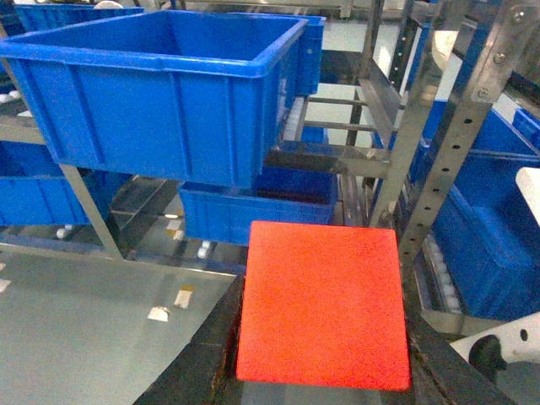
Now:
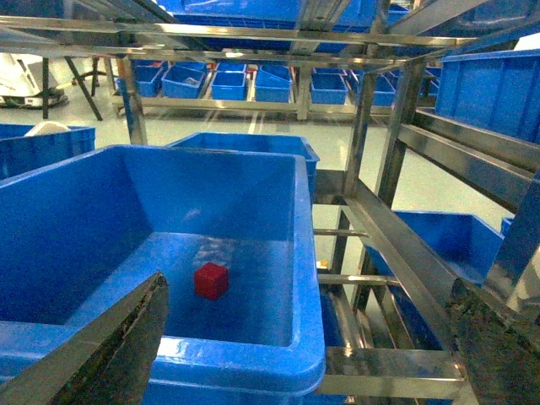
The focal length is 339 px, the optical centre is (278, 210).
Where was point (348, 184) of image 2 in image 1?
[363, 65]
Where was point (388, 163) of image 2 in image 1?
[400, 43]
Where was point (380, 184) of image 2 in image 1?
[391, 66]
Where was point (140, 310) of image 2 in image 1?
on the gripper
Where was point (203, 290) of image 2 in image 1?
hidden
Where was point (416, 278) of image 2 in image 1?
[388, 122]
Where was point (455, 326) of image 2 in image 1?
on the gripper
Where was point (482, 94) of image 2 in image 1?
out of view
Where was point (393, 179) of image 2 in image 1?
[404, 60]
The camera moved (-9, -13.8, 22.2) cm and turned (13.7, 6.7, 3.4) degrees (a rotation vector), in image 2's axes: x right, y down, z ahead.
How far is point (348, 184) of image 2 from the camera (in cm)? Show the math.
In image 1: (363, 65)
Lens distortion: small
Without the rotation = (363, 65) rotated by (-13.7, -6.7, -3.4) degrees = (312, 152)
Disparity in x = 312 - 348 = -36 px
Pixels from centre = 312 - 278 = 34 px
Depth = (focal length * move right - pixels from centre * move ahead) / disparity = (339 * (-9) - 34 * 22.2) / (-36) = (-3051 - 754.8) / (-36) = -3805.8 / (-36) = 105.7 cm
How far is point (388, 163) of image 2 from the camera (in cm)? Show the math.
In image 1: (400, 43)
Lens distortion: small
Without the rotation = (400, 43) rotated by (-13.7, -6.7, -3.4) degrees = (342, 133)
Disparity in x = 342 - 388 = -46 px
Pixels from centre = 342 - 278 = 64 px
Depth = (focal length * move right - pixels from centre * move ahead) / disparity = (339 * (-9) - 64 * 22.2) / (-46) = (-3051 - 1420.8) / (-46) = -4471.8 / (-46) = 97.2 cm
